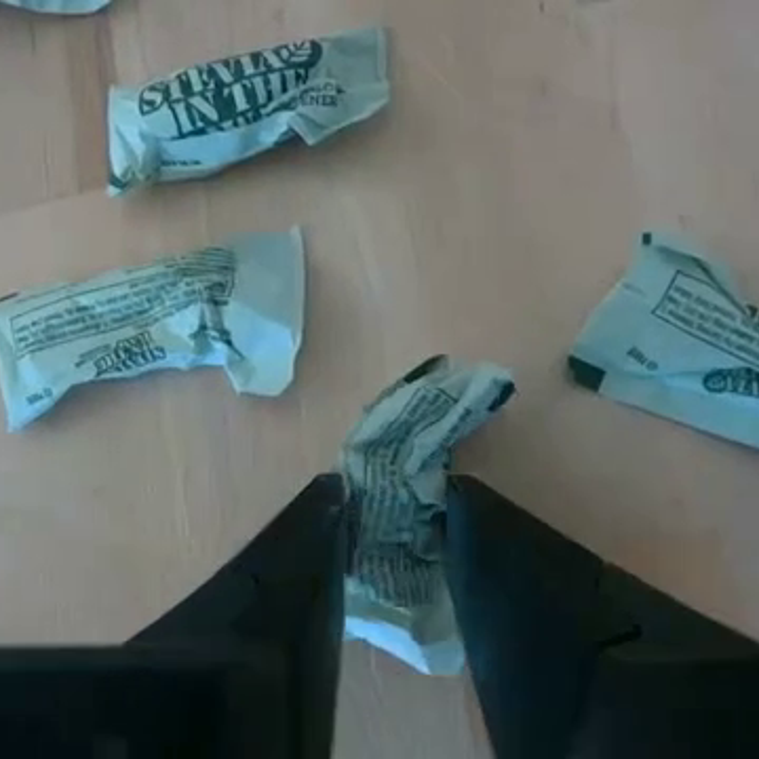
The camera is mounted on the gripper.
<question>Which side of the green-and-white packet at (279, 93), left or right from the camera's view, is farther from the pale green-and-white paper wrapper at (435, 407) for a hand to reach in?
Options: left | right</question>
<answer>left</answer>
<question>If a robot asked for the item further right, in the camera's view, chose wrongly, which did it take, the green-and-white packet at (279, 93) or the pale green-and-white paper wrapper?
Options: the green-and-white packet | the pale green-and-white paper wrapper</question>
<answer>the green-and-white packet</answer>
